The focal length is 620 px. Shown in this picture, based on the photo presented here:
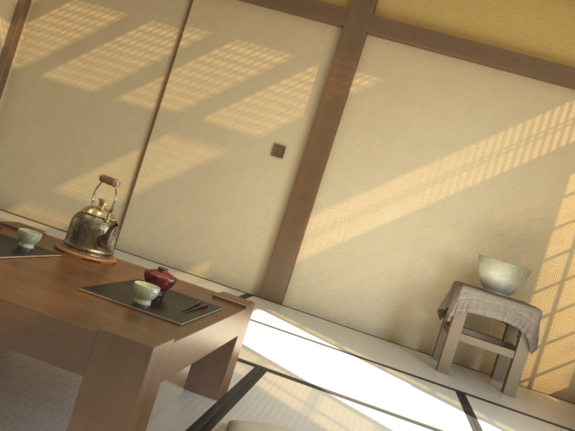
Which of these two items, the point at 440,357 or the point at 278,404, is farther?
the point at 440,357

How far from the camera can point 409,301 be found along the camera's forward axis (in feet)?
15.5

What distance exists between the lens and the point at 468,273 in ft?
15.3

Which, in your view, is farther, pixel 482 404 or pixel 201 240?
pixel 201 240

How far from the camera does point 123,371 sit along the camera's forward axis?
1334 millimetres

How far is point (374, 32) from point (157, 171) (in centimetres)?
206

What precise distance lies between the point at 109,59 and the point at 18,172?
123cm

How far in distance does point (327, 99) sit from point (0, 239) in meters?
3.22

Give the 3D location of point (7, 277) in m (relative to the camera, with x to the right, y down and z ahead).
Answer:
(-0.70, 0.16, 1.58)

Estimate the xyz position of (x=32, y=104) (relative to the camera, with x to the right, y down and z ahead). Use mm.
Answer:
(-2165, -944, 5345)

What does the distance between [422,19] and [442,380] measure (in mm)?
2740

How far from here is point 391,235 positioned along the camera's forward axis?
4770 millimetres

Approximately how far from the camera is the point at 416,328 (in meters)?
4.71

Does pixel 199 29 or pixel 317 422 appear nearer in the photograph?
pixel 317 422

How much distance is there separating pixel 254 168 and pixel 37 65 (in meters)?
2.10

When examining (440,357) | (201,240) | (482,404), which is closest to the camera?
(482,404)

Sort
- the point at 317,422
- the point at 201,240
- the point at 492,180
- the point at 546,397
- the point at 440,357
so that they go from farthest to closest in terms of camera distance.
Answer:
the point at 201,240 → the point at 492,180 → the point at 546,397 → the point at 440,357 → the point at 317,422

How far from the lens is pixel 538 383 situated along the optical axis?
4.55 meters

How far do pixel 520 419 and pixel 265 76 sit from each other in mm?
3122

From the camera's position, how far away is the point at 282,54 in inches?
196

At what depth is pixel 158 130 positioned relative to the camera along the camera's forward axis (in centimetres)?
512

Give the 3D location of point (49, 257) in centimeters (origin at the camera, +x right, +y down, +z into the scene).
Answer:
(-76, 13, 201)

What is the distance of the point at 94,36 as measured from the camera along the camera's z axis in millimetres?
5279
